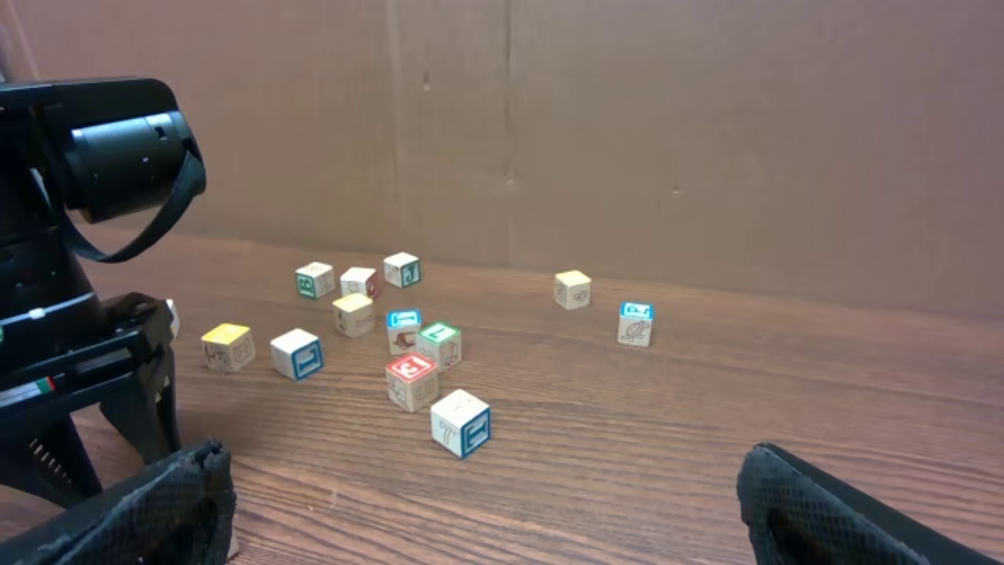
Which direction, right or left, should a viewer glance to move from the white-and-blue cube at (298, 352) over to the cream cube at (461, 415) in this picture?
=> right
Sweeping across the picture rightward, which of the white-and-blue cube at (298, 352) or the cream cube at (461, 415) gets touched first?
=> the white-and-blue cube
